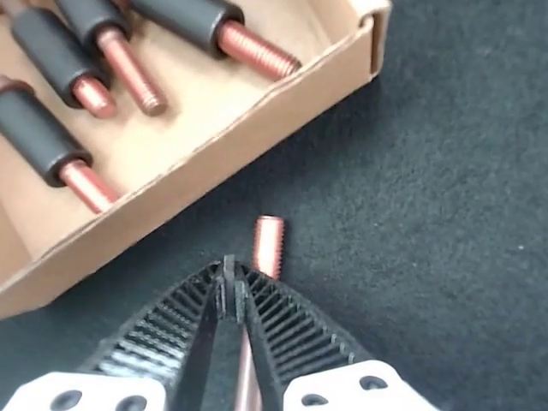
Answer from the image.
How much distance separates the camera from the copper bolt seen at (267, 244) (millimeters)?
Roughly 134 millimeters from the viewpoint.
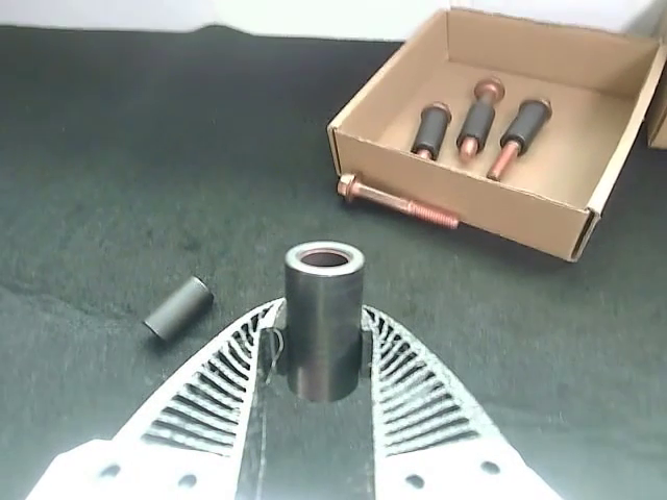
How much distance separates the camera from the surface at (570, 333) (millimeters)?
Roughly 235 millimeters from the viewpoint.
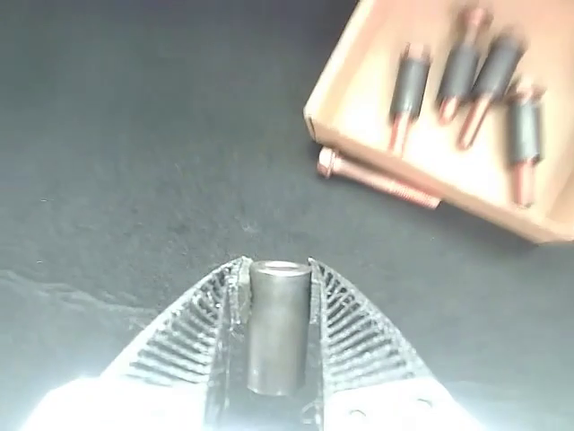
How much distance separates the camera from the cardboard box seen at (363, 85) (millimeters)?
Roughly 260 millimeters from the viewpoint.
